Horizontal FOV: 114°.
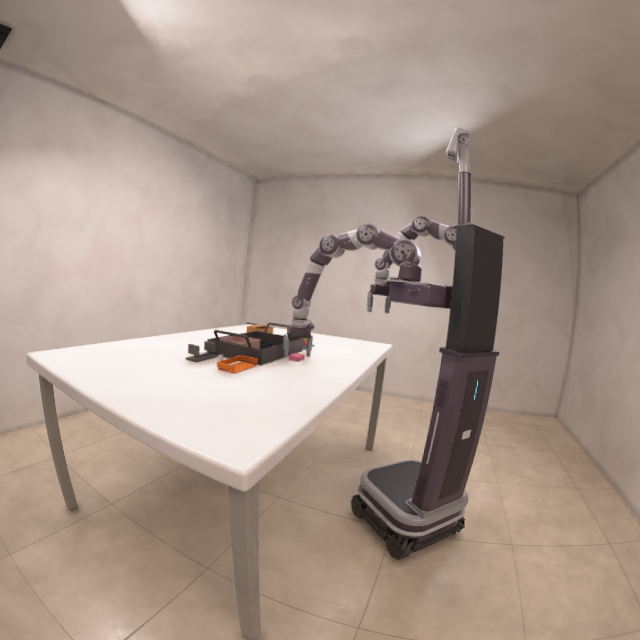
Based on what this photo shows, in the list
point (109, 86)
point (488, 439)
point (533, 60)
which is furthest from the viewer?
point (488, 439)

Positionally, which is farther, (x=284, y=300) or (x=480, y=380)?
(x=284, y=300)

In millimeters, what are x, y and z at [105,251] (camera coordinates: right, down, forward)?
(-1645, -525, 2048)

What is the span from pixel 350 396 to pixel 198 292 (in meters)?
1.907

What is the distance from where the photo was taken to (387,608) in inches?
31.26

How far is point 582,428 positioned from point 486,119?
2637 mm

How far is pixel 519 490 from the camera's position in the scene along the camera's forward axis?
1506 millimetres

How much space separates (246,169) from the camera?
3.404 metres

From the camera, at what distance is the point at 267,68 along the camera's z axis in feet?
4.963

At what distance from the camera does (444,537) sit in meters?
1.129

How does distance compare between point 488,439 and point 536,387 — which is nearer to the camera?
point 488,439

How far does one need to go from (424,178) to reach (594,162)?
5.835 ft

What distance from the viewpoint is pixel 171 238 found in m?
2.693

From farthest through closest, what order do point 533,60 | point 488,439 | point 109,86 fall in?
point 488,439 > point 109,86 > point 533,60

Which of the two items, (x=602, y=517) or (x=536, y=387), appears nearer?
(x=602, y=517)

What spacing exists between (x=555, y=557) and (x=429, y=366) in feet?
7.764

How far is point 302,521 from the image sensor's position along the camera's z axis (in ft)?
4.257

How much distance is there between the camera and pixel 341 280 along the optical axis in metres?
3.475

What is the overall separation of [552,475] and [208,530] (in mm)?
2139

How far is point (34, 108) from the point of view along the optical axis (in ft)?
3.824

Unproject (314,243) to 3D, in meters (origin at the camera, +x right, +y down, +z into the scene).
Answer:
(-0.062, -0.864, 3.561)

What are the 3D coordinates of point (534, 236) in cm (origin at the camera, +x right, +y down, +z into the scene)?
(219.0, -85.2, 270.0)

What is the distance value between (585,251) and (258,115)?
3.263 m
